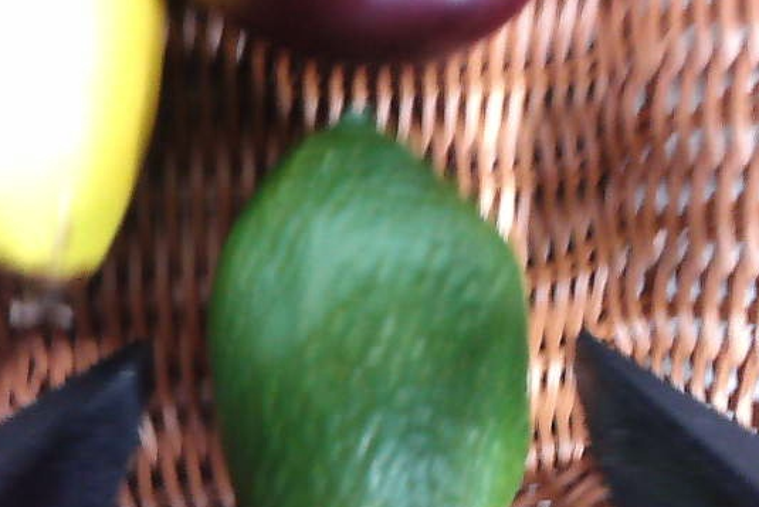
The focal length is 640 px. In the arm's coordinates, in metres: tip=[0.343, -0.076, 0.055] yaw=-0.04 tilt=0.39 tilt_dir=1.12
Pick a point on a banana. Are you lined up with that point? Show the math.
Banana: at (33, 6)
Where the gripper would land: (369, 354)
Offset right in the image ≈ -0.052 m
Offset up in the image ≈ 0.058 m
Image right, in the arm's axes = (cos(yaw), sin(yaw)) = (cos(-0.04), sin(-0.04)) = (0.999, -0.040)
Image up, in the arm's axes = (-sin(yaw), cos(yaw)) = (0.040, 0.999)
Move = offset right × image right + offset up × image up = -0.052 × (0.999, -0.040) + 0.058 × (0.040, 0.999) = (-0.050, 0.060) m
New position = tip + move = (0.343, -0.076) + (-0.050, 0.060) = (0.293, -0.016) m
Distance to move = √((-0.050)² + 0.060²) = 0.078 m
Lined up (within 0.02 m)? 0.078 ≥ 0.02, so no
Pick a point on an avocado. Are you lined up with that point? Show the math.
Avocado: at (368, 323)
Where the gripper would land: (369, 354)
Offset right in the image ≈ -0.004 m
Offset up in the image ≈ 0.011 m
Image right, in the arm's axes = (cos(yaw), sin(yaw)) = (cos(-0.04), sin(-0.04)) = (0.999, -0.040)
Image up, in the arm's axes = (-sin(yaw), cos(yaw)) = (0.040, 0.999)
Move = offset right × image right + offset up × image up = -0.004 × (0.999, -0.040) + 0.011 × (0.040, 0.999) = (-0.004, 0.011) m
New position = tip + move = (0.343, -0.076) + (-0.004, 0.011) = (0.339, -0.065) m
Distance to move = √((-0.004)² + 0.011²) = 0.012 m
Lined up (within 0.02 m)? 0.012 < 0.02, so yes
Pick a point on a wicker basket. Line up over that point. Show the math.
Wicker basket: at (623, 128)
Where the gripper would land: (369, 354)
Offset right in the image ≈ 0.060 m
Offset up in the image ≈ 0.044 m
Image right, in the arm's axes = (cos(yaw), sin(yaw)) = (cos(-0.04), sin(-0.04)) = (0.999, -0.040)
Image up, in the arm's axes = (-sin(yaw), cos(yaw)) = (0.040, 0.999)
Move = offset right × image right + offset up × image up = 0.060 × (0.999, -0.040) + 0.044 × (0.040, 0.999) = (0.062, 0.042) m
New position = tip + move = (0.343, -0.076) + (0.062, 0.042) = (0.405, -0.034) m
Distance to move = √(0.062² + 0.042²) = 0.075 m
Lined up before moving (within 0.02 m)? 0.075 ≥ 0.02, so no
